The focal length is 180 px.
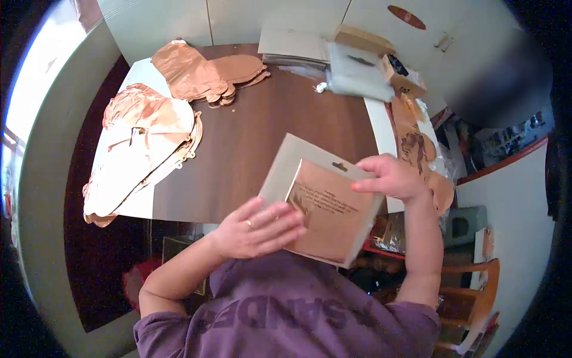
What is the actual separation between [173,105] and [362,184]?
473 millimetres

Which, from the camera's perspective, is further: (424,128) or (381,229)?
(381,229)

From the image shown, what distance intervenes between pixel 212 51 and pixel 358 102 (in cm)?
50.2

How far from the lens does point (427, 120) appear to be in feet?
1.701

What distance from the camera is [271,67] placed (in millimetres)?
473

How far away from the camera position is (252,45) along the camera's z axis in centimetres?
47.5

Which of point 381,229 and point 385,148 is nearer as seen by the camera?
point 385,148

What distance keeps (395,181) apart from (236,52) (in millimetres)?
555

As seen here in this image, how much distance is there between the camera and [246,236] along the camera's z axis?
240 millimetres

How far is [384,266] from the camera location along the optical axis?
25.67 inches

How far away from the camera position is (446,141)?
0.510m

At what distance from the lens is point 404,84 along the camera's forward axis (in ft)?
1.616

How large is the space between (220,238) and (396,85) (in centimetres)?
68.0

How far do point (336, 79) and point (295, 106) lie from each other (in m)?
0.170

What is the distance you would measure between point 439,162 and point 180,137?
2.618 feet

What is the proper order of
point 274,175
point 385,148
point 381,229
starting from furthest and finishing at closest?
1. point 381,229
2. point 385,148
3. point 274,175

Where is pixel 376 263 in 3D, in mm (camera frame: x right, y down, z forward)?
(417, 395, 657)

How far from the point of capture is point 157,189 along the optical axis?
1.116 ft

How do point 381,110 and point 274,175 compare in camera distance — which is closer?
point 274,175

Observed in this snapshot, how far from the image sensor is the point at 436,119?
594mm

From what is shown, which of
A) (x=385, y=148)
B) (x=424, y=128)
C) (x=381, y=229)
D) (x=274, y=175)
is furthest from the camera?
(x=381, y=229)

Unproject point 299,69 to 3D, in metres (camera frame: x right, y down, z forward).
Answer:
(0.052, -0.306, 0.479)

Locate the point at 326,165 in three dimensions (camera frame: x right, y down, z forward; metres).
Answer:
(0.068, -0.013, 0.275)
